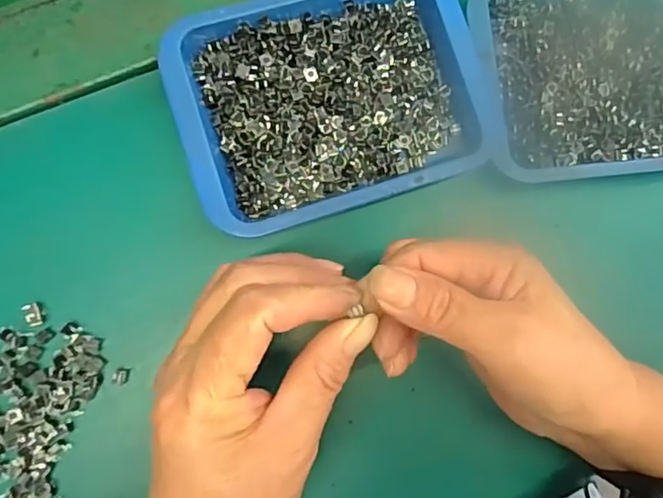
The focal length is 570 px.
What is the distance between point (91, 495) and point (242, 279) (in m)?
0.159

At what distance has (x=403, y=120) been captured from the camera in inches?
11.97

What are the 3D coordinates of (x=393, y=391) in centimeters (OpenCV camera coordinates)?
(3.6, 7.5, 31.0)

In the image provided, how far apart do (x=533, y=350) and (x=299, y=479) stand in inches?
3.91

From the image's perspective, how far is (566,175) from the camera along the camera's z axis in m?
0.292

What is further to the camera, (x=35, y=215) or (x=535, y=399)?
(x=35, y=215)

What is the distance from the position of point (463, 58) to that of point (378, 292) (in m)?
0.150

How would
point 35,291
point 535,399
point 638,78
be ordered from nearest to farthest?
point 535,399, point 638,78, point 35,291

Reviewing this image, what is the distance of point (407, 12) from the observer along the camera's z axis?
1.011 feet

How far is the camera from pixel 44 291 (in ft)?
1.023

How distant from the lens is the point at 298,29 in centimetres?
30.4

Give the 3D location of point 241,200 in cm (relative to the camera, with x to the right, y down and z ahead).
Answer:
(-4.3, -2.6, 30.4)

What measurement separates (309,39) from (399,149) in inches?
3.00

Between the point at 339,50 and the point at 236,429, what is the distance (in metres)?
0.198

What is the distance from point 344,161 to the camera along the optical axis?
30.4 cm

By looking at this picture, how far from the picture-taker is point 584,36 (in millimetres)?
286

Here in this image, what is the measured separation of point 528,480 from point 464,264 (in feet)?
0.480

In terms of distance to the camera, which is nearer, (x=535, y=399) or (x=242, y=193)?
(x=535, y=399)

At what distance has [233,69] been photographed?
304mm

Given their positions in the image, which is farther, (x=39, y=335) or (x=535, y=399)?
(x=39, y=335)

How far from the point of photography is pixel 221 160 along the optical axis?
305 mm

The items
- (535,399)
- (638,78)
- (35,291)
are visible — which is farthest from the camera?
(35,291)

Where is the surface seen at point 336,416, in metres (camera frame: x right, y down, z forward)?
(0.006, 0.086, 0.307)
